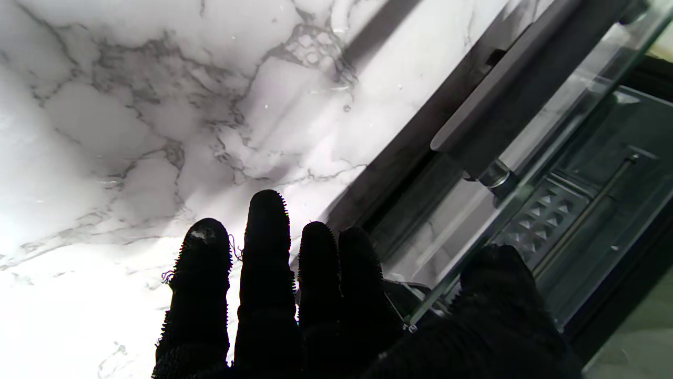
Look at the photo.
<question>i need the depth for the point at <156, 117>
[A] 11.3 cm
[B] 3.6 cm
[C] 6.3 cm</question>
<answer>[A] 11.3 cm</answer>
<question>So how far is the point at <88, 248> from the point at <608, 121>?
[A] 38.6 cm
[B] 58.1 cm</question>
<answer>[A] 38.6 cm</answer>
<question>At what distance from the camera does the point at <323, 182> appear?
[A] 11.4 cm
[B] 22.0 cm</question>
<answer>[B] 22.0 cm</answer>
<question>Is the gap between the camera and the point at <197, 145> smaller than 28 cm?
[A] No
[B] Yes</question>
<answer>[B] Yes</answer>
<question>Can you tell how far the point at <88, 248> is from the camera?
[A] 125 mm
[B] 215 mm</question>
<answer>[A] 125 mm</answer>
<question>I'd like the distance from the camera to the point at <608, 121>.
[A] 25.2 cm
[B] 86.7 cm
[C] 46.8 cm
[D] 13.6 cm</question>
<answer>[A] 25.2 cm</answer>
